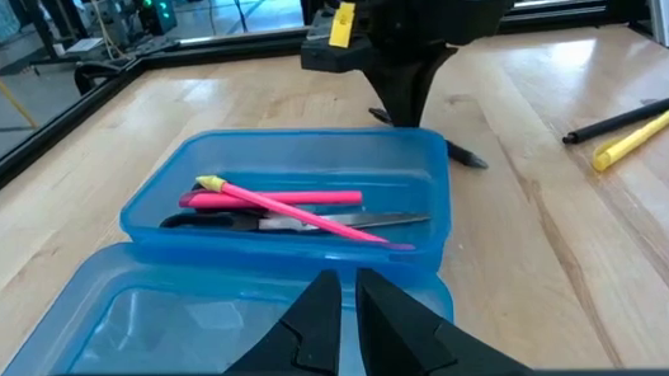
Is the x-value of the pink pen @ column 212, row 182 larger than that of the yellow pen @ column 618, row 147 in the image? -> no
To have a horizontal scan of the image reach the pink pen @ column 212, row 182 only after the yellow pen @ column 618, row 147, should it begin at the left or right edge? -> right
